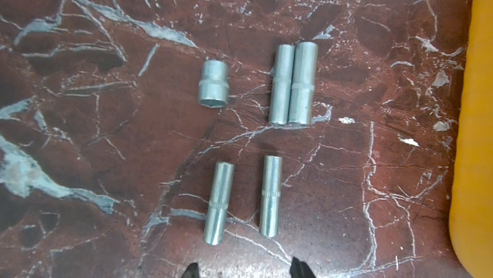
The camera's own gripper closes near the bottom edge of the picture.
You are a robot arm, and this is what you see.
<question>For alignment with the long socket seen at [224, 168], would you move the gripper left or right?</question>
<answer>Left!</answer>
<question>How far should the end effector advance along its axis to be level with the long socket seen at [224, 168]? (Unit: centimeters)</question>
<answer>The long socket seen at [224, 168]: 5.7 cm.</answer>
